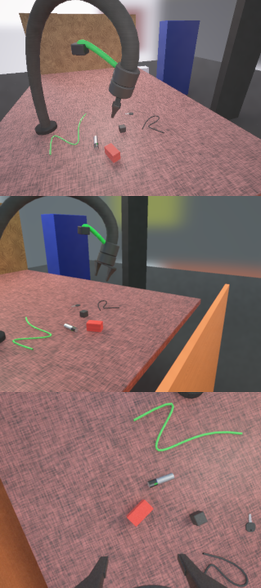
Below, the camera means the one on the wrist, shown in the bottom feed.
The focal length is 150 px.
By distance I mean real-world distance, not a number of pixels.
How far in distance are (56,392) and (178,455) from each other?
345 millimetres

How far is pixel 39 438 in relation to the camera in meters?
0.357

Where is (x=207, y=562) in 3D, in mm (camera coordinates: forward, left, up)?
(370, -196, -184)

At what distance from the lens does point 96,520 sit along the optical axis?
35.7 cm

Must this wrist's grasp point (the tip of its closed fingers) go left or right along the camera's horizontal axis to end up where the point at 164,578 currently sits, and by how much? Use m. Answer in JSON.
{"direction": "right", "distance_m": 0.070}

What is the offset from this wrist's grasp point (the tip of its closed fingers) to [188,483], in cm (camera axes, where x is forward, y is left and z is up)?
(22.4, -13.7, 8.7)

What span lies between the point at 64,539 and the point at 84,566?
79 millimetres

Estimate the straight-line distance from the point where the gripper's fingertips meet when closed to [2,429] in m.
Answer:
0.437

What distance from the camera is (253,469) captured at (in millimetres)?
389

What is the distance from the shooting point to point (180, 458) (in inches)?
14.86

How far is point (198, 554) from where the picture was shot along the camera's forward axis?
37.0cm

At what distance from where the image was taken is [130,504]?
364mm

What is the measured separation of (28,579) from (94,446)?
444 millimetres

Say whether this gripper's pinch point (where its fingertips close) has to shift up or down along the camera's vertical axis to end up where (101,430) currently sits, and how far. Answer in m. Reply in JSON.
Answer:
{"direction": "up", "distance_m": 0.219}

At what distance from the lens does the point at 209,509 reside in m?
0.377

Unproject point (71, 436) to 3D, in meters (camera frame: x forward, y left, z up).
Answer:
(0.362, 0.146, 0.133)

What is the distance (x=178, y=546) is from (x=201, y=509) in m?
0.111

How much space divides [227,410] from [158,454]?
22.5 centimetres

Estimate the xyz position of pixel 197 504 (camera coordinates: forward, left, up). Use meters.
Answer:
(0.375, -0.174, -0.038)

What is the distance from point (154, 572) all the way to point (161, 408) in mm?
420

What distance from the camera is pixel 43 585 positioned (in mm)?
490

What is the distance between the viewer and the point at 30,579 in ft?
1.476
